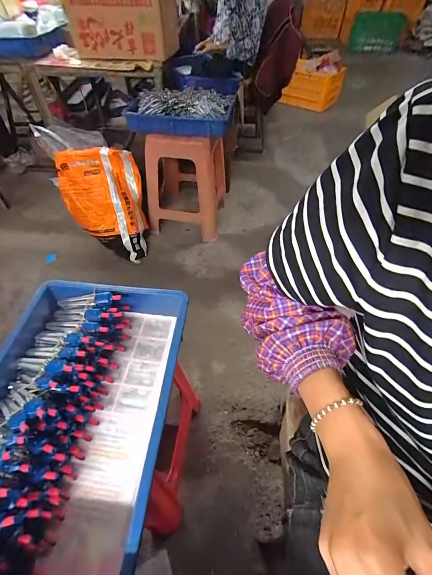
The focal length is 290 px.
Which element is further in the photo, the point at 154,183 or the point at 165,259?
the point at 165,259

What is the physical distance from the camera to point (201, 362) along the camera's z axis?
1.05 m

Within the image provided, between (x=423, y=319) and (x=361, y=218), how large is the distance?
86 mm

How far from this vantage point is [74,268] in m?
1.39

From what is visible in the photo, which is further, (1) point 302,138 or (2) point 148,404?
(1) point 302,138

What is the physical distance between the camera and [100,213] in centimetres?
121.2

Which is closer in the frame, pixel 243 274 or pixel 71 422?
pixel 243 274

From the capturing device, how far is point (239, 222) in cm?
152.6

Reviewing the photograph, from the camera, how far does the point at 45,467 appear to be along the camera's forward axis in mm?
376

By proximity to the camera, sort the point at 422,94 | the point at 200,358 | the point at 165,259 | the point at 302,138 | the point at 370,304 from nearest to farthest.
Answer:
the point at 422,94
the point at 370,304
the point at 200,358
the point at 165,259
the point at 302,138

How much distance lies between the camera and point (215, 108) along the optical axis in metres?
1.13

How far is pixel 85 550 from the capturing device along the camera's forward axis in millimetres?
376

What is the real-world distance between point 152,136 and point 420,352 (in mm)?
1218

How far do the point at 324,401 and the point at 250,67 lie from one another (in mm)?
1775

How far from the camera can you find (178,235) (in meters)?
1.45

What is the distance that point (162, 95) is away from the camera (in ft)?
3.89

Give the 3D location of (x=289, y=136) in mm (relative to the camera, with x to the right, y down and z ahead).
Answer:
(518, -1079, 2104)

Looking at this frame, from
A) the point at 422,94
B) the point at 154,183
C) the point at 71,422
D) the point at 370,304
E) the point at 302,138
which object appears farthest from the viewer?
the point at 302,138

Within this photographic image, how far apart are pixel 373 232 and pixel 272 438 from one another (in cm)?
89.5

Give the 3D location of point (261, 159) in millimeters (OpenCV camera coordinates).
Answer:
(309, -884, 2031)

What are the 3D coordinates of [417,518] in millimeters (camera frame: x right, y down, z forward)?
(133, 153, 198)

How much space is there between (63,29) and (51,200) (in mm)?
797

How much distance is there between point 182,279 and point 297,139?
1.46m
